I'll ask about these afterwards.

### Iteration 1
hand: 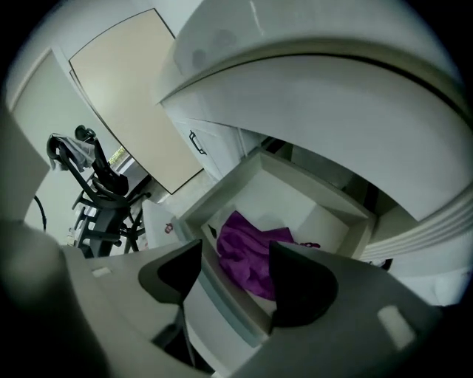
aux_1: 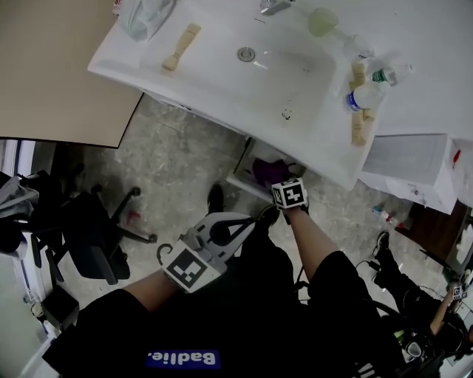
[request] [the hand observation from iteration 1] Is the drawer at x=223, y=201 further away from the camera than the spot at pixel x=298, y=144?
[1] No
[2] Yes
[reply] 2

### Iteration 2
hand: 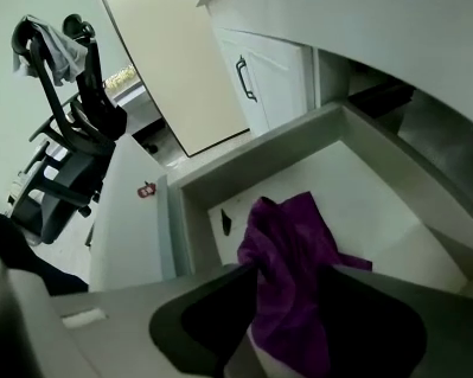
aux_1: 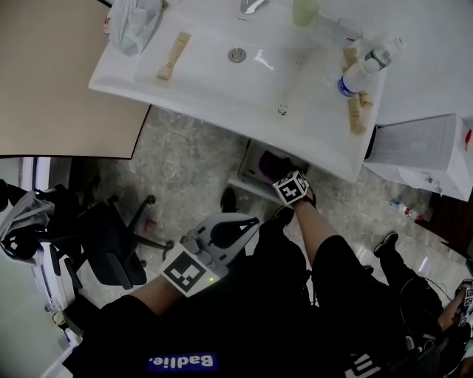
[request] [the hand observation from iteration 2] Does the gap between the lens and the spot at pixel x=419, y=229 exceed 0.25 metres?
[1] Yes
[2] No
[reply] 2
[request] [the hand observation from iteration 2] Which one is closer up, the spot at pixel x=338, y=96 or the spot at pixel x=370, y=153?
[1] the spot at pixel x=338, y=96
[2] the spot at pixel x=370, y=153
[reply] 2
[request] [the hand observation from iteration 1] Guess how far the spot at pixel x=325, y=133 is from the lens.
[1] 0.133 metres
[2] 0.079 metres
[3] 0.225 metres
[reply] 2
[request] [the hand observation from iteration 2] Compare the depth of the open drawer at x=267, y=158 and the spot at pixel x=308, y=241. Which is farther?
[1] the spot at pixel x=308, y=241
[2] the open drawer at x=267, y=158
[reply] 2
